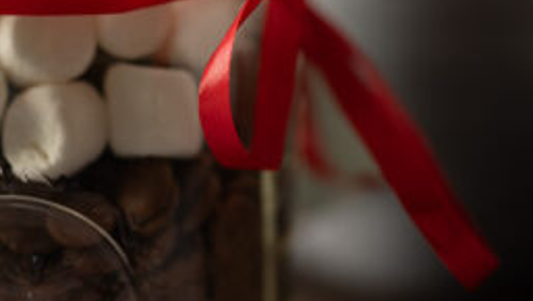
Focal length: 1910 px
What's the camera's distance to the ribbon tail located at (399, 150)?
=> 29.4 centimeters
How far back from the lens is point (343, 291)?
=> 38.7 centimeters
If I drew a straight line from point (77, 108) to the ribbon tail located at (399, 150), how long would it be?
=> 5.3 centimeters
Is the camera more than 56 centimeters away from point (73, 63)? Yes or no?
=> no
